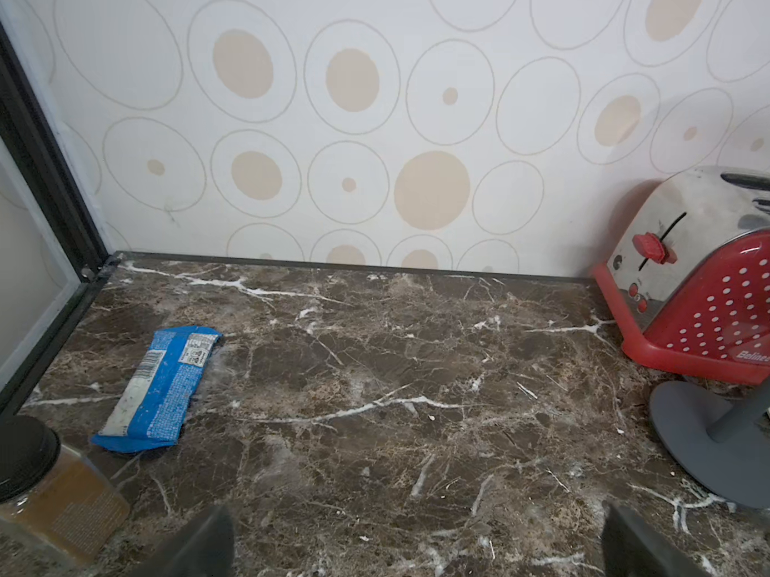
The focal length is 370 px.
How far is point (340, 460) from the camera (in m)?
0.329
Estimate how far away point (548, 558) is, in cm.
30.2
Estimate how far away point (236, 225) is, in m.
0.496
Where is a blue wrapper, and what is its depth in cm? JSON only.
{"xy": [145, 420], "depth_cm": 31.3}
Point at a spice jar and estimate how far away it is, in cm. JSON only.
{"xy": [27, 482], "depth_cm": 19.6}
